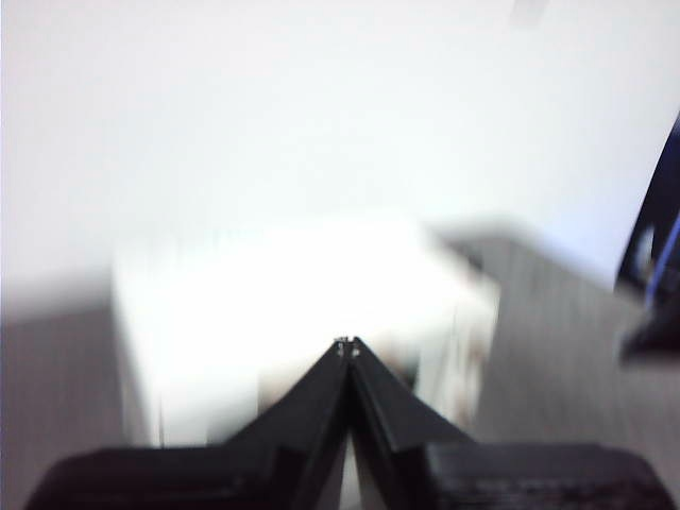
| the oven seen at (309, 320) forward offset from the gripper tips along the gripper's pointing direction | 28 cm |
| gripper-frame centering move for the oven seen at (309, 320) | 4 cm left, 13 cm down |
